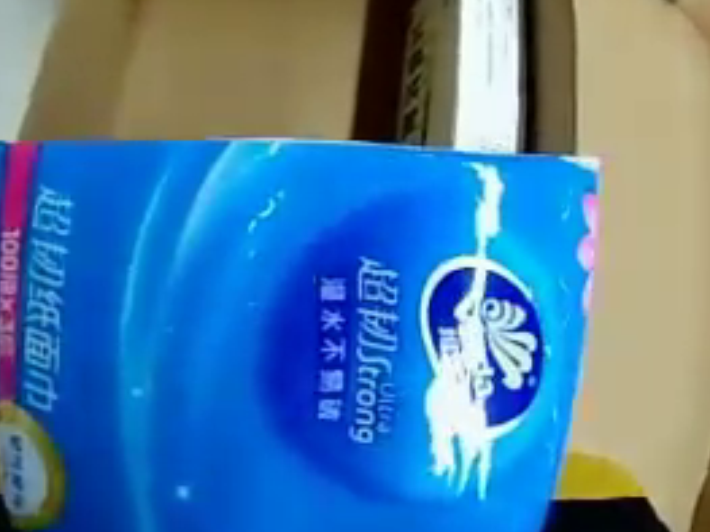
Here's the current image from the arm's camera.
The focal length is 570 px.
Let me know the depth of the small carton near [462, 49]. (in metres) Answer: 0.184 metres.
Depth estimate for the open cardboard box near [678, 117], please. (in metres) Answer: 0.208 metres.
How much farther from the camera is the spot at pixel [247, 49] than the blue tissue pack near [274, 441]? (in metres) Answer: 0.160 metres.
Tell me the distance between the open cardboard box near [678, 117] and the blue tissue pack near [274, 441]. (in metres) Answer: 0.220 metres.
The spot at pixel [676, 395] and the spot at pixel [193, 149]: which is further from the camera? Answer: The spot at pixel [676, 395].
From the camera, how far is the spot at pixel [465, 495]? (in metres) Answer: 0.070 metres.
Work out how far the spot at pixel [587, 233] is from the camera's viewpoint. (in metres) Answer: 0.080 metres.
